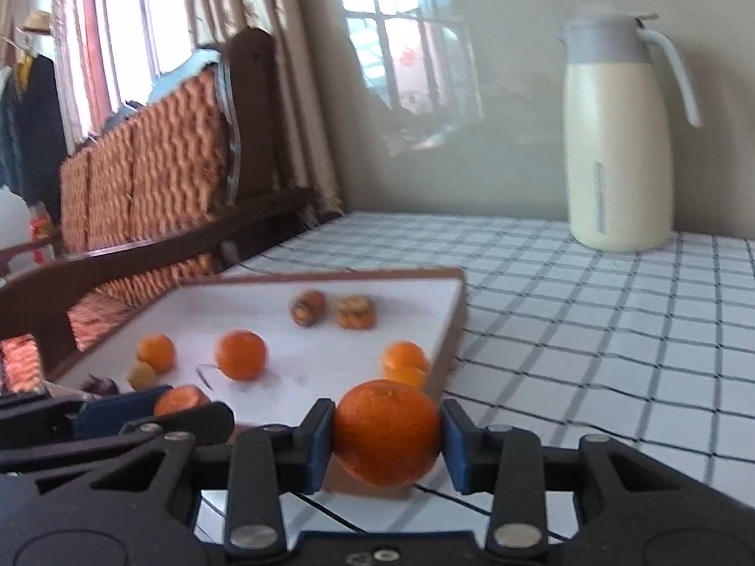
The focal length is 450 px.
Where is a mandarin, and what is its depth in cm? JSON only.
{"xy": [386, 430], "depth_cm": 11.9}
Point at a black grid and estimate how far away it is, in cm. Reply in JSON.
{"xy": [723, 357], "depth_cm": 26.2}
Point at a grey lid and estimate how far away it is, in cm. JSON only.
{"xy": [603, 37], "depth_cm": 37.4}
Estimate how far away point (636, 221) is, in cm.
43.5
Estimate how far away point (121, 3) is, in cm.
134.1
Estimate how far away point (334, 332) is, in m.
0.399
